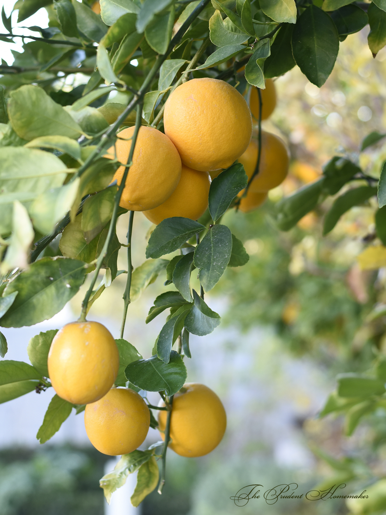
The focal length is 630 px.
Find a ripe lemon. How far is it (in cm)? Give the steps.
Position in the image: (207, 123)
Edge pixels: (188, 81), (227, 166)
Size in the image = sqrt((227 - 188)^2 + (166 - 81)^2) = 94 px
Actual size ≈ 7.3 cm
Distance = focal length * actual size / size in the image = 630 * 7.3 / 94 = 48.9 cm
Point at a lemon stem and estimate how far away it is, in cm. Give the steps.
Position in the image: (130, 274)
Edge pixels: (122, 336), (128, 160)
Size in the image = sqrt((128 - 122)^2 + (336 - 160)^2) = 176 px
Actual size ≈ 13.8 cm
Distance = focal length * actual size / size in the image = 630 * 13.8 / 176 = 49.4 cm
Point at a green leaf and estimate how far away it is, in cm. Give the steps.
Position in the image: (315, 44)
Edge pixels: (312, 5), (318, 86)
Size in the image = sqrt((318 - 312)^2 + (86 - 5)^2) = 81 px
Actual size ≈ 7.0 cm
Distance = focal length * actual size / size in the image = 630 * 7.0 / 81 = 54.4 cm
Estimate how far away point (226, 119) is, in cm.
48.3
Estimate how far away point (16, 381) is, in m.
0.51
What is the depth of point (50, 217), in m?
0.36
